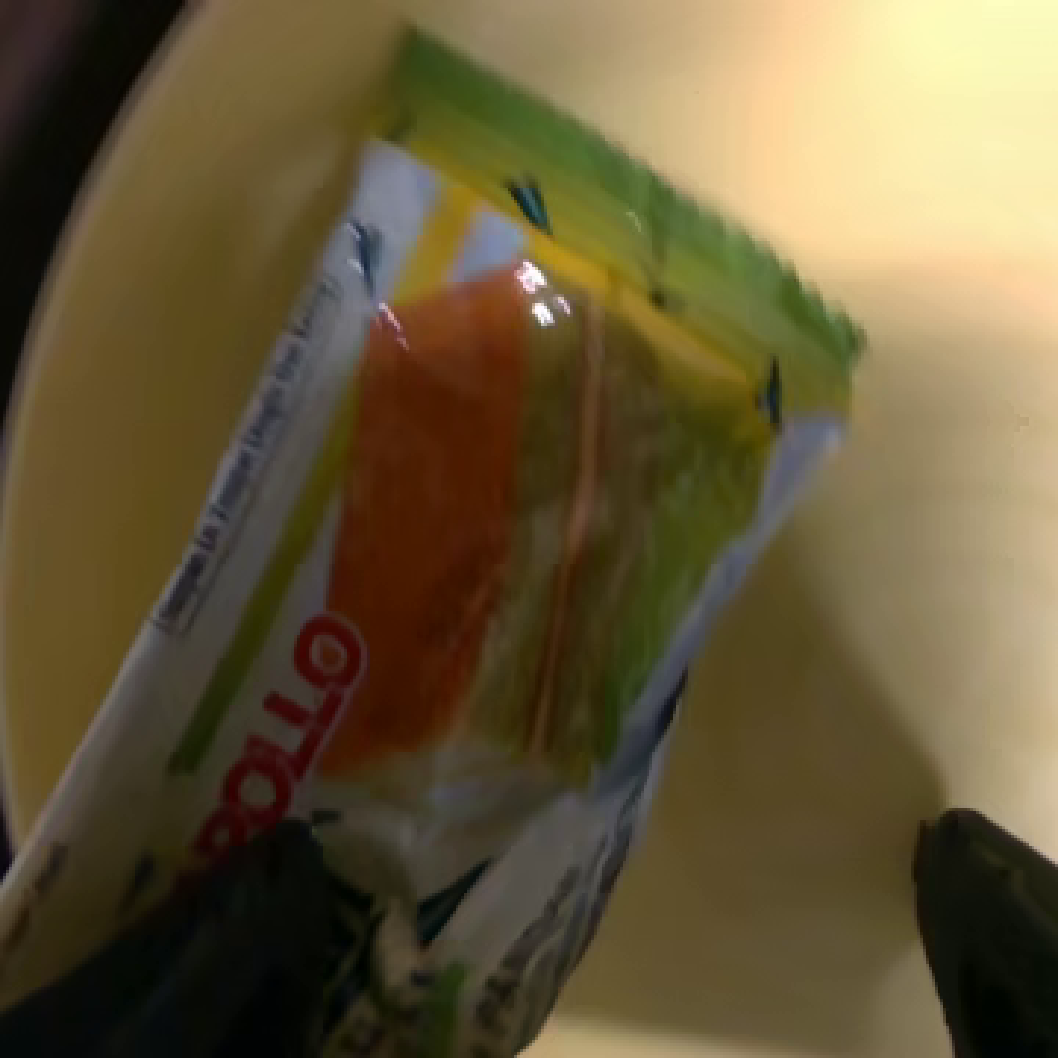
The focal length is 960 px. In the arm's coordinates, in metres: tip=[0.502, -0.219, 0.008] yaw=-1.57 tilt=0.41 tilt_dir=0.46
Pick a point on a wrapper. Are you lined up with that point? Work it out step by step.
Wrapper: pixel (542, 421)
Spot straight below the gripper: (603, 868)
Gap right in the image ≈ -0.006 m
Gap up in the image ≈ 0.044 m
Image right, in the arm's axes = (cos(yaw), sin(yaw)) = (cos(-1.57), sin(-1.57)) = (0.001, -1.000)
Image up, in the arm's axes = (-sin(yaw), cos(yaw)) = (1.000, 0.001)
Move = gap right × image right + gap up × image up = -0.006 × (0.001, -1.000) + 0.044 × (1.000, 0.001) = (0.044, 0.006) m
Goal = tip + move = (0.502, -0.219) + (0.044, 0.006) = (0.546, -0.213) m
Length of the move = √(0.044² + 0.006²) = 0.044 m
Lined up (within 0.02 m)? 0.044 ≥ 0.02, so no
